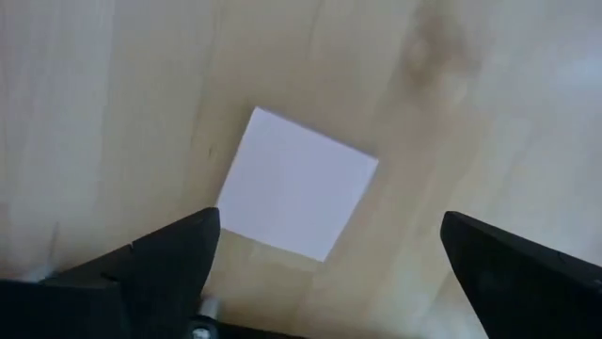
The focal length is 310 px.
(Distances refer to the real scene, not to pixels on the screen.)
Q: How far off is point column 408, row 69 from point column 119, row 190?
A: 176 millimetres
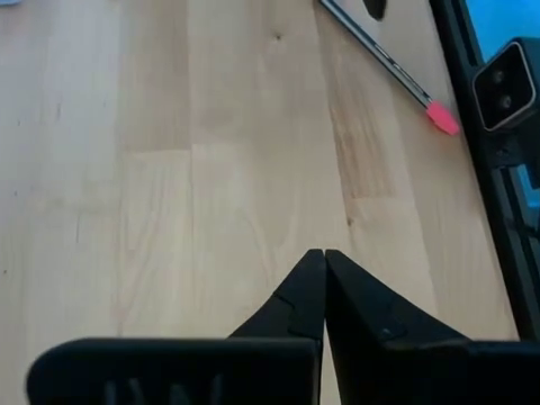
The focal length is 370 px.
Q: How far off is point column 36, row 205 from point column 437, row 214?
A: 247 millimetres
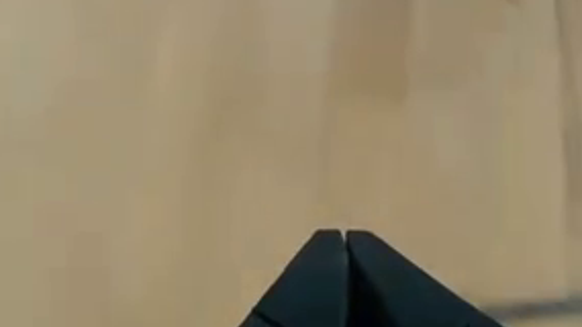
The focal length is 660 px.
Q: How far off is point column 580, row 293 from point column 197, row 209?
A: 208 millimetres
